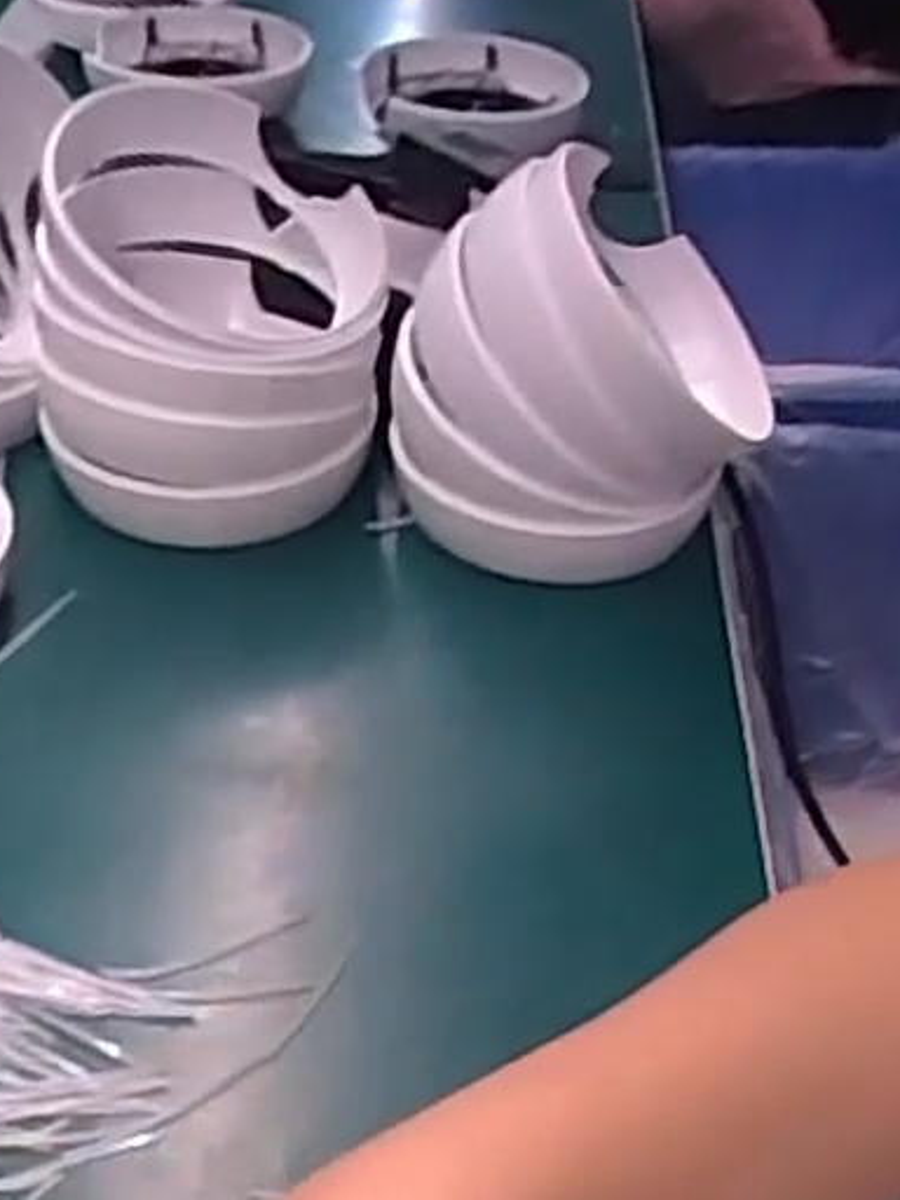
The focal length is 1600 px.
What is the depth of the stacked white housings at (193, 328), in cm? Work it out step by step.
Opposite edges: (205, 86), (205, 549)
True span ≈ 16.1 cm
Span in the image = 549 - 86 = 463 px
Depth = focal length · true span / span in the image = 1600 · 16.1 / 463 = 55.6 cm
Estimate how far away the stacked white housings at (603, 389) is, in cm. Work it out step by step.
Opposite edges: (418, 527), (700, 253)
True span ≈ 13.3 cm
Span in the image = √((700 - 418)² + (527 - 253)²) = 393 px
Depth = focal length · true span / span in the image = 1600 · 13.3 / 393 = 54.1 cm
